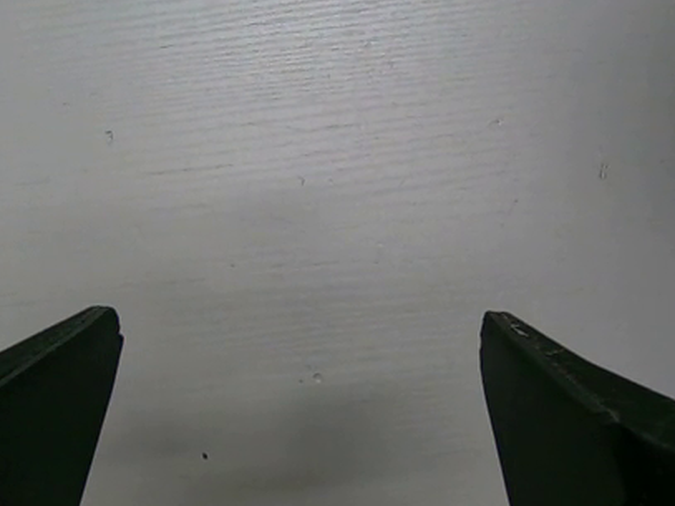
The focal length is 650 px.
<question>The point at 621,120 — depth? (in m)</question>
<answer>0.266 metres.</answer>
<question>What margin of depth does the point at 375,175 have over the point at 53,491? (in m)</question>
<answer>0.144 metres.</answer>
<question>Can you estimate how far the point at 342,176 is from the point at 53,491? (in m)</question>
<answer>0.168 metres.</answer>
